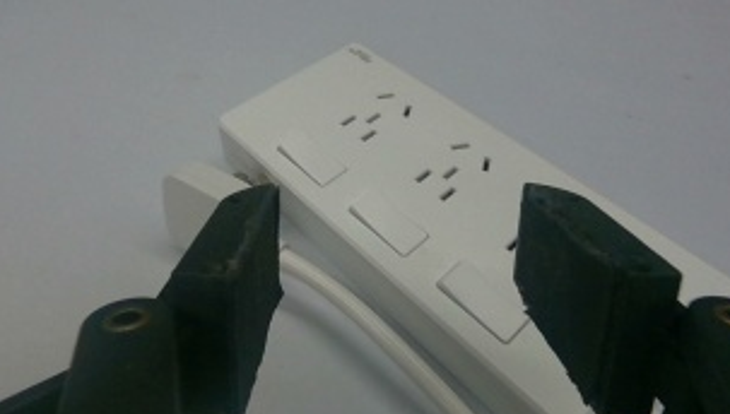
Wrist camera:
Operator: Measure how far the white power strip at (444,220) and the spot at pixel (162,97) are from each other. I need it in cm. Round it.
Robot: Around 17 cm.
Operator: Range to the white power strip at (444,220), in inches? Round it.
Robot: The camera is 8 in from the white power strip at (444,220).
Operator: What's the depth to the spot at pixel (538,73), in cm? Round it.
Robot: 29 cm.
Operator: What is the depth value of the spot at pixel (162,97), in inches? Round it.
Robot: Roughly 11 in.
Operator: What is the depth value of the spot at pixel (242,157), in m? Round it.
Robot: I'd estimate 0.23 m.
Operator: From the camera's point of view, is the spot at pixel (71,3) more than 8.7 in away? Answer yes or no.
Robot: yes
